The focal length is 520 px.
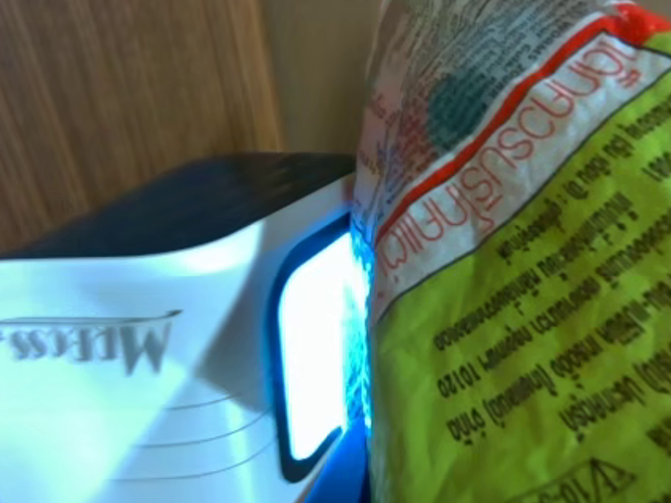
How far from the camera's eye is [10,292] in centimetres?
9.9

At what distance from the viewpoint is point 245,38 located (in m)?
0.217

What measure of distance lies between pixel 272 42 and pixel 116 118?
0.082 metres

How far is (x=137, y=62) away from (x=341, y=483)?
0.531 ft

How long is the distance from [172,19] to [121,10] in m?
0.019

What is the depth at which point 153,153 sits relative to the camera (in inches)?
7.49

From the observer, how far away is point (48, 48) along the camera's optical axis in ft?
0.525

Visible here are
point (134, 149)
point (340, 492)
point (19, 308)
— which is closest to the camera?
point (340, 492)

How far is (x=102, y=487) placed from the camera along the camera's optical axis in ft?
0.386

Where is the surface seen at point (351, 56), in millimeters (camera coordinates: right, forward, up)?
(7, 220, 83)

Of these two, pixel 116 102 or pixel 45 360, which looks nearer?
pixel 45 360

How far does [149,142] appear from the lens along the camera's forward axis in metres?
0.189

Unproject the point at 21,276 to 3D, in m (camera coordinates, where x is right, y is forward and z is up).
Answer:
(-0.055, 0.098, -0.005)

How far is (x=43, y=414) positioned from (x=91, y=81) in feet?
0.349

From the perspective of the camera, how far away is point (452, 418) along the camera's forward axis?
66mm

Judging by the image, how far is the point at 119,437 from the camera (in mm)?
113

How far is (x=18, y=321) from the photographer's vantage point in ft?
0.331

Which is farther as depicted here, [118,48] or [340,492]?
[118,48]

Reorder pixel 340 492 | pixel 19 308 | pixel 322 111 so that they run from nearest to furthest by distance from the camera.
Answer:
1. pixel 340 492
2. pixel 19 308
3. pixel 322 111

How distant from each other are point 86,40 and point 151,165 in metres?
0.043

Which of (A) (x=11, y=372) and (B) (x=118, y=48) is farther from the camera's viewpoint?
(B) (x=118, y=48)

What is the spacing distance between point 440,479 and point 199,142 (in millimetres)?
172

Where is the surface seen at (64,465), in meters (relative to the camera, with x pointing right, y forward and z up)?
(-0.056, 0.115, -0.045)
